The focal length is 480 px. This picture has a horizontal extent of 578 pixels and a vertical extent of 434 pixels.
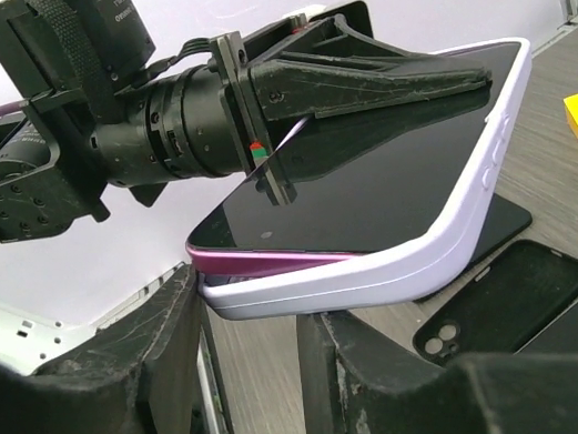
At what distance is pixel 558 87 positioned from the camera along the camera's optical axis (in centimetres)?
61.9

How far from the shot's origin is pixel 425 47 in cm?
72.7

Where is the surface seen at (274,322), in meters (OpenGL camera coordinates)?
(-0.018, -0.126, -0.569)

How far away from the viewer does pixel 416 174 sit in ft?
0.396

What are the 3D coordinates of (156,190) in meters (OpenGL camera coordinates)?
(-0.080, 0.016, -0.284)

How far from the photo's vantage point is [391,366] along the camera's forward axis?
7.7 cm

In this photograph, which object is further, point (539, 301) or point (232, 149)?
point (539, 301)

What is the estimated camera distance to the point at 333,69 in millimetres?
178

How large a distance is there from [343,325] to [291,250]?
21 millimetres

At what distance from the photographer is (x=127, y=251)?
73.7 cm

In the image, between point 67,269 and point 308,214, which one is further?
point 67,269

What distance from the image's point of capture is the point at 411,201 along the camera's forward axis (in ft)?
0.361

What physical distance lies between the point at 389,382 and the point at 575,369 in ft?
0.119

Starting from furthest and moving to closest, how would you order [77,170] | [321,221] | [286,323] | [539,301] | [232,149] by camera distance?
1. [286,323]
2. [539,301]
3. [77,170]
4. [232,149]
5. [321,221]

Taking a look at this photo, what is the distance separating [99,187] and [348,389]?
9.30 inches

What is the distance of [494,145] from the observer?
12.5cm

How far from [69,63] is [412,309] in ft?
1.259

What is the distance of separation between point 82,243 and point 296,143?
0.631 meters

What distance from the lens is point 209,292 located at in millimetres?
120

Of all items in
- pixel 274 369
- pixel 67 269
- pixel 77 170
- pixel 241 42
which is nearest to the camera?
pixel 241 42

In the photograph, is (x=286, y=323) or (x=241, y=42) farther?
(x=286, y=323)

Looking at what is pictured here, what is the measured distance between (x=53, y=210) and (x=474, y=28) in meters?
0.682

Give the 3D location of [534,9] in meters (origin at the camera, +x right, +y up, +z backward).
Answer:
(0.369, 0.313, -0.751)
